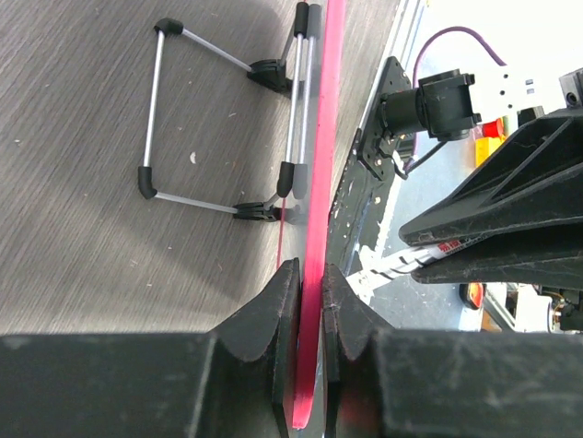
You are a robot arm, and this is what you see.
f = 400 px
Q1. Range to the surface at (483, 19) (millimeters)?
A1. 744 mm

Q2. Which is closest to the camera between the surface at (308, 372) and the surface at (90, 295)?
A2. the surface at (308, 372)

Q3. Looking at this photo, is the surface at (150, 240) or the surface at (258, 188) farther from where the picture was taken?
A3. the surface at (258, 188)

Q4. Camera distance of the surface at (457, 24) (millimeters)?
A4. 768 mm

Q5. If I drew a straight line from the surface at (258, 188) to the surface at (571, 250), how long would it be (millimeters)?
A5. 317 mm

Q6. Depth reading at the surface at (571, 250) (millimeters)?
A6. 129 mm

